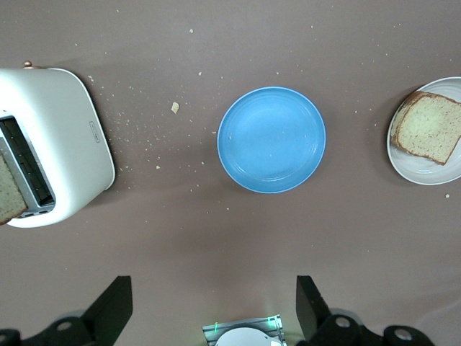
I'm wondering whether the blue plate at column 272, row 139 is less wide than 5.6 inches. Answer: no
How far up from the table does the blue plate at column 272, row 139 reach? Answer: It's 0.7 inches tall.
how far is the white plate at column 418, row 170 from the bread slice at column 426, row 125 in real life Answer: My estimate is 3.8 inches.
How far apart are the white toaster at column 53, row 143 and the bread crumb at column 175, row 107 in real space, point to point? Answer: ~8.2 inches
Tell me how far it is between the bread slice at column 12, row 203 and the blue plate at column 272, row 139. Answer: Straight line: 16.5 inches.
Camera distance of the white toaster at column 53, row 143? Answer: I'd say 14.9 inches.
